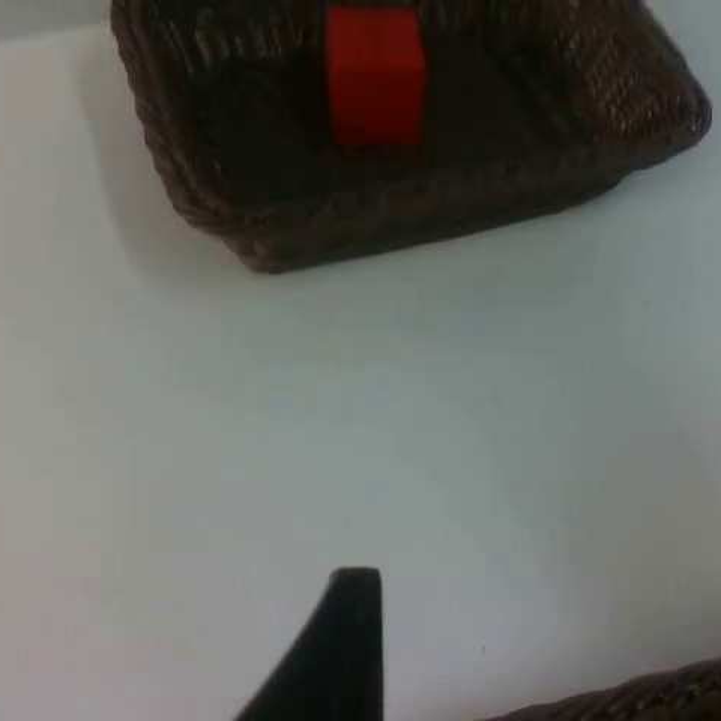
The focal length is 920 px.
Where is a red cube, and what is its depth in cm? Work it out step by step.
Position in the image: (376, 74)
Edges: (326, 76), (424, 76)
Span in the image = 424 - 326 = 98 px
Actual span: about 5.2 cm
Depth = focal length * actual span / span in the image = 920 * 5.2 / 98 = 48.8 cm
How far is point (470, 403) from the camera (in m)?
0.47
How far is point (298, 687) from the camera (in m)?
0.09
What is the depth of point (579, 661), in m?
0.41
